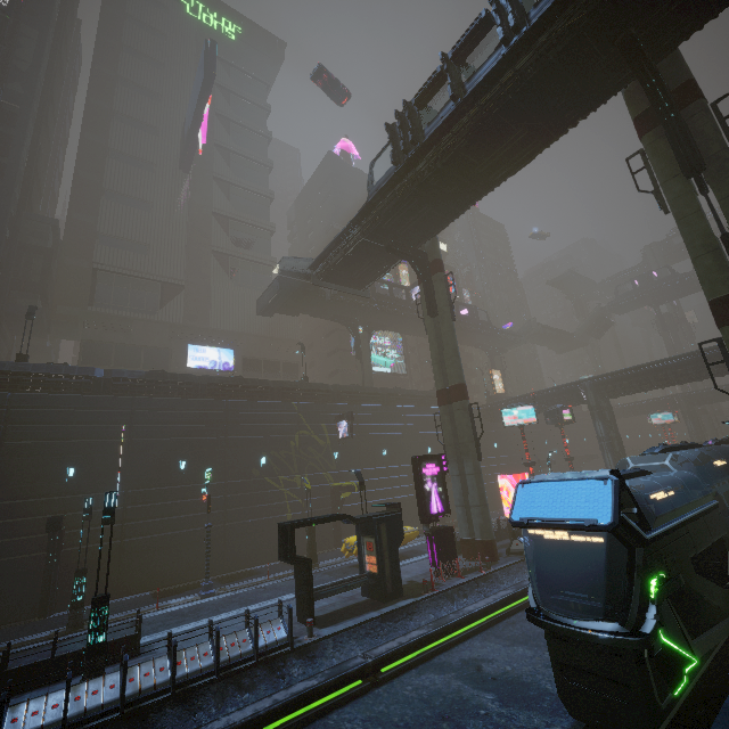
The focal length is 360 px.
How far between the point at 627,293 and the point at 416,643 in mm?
71031

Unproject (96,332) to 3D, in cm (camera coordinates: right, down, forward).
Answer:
(-2744, -332, 3728)

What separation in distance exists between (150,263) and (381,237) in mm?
32086

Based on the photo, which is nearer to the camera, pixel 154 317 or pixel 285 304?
pixel 285 304

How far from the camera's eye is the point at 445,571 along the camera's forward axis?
18.6 metres

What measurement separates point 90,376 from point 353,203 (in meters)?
48.0

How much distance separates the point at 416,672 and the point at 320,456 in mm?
20132

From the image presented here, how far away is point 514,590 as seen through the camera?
16.6 m

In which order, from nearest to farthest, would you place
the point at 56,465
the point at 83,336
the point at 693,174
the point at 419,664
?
1. the point at 419,664
2. the point at 693,174
3. the point at 56,465
4. the point at 83,336

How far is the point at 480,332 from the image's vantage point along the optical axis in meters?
52.7

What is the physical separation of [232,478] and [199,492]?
2490 millimetres

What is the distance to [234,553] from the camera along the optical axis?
2531cm

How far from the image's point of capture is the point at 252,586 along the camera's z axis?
20.8 m

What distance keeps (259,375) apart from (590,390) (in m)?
37.3

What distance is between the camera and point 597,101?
16344mm

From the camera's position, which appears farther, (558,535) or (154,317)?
(154,317)

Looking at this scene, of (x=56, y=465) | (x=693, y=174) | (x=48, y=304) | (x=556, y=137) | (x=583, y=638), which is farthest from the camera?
(x=48, y=304)

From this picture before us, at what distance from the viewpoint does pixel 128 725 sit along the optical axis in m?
9.45

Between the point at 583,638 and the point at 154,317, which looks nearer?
the point at 583,638

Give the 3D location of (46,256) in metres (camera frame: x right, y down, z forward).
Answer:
(-34.23, -11.57, 39.19)

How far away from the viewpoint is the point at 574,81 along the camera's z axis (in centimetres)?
1534

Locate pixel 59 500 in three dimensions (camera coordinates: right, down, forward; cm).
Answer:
(-1737, 776, 2078)

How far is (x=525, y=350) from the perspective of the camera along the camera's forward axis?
7812 cm
